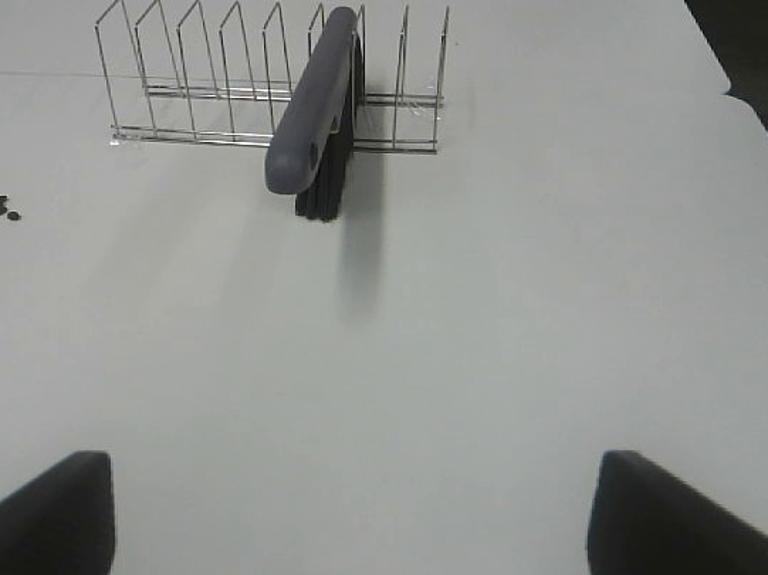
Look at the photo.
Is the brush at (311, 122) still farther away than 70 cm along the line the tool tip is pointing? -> no
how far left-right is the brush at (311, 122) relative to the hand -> 1.9 cm to the left, approximately.
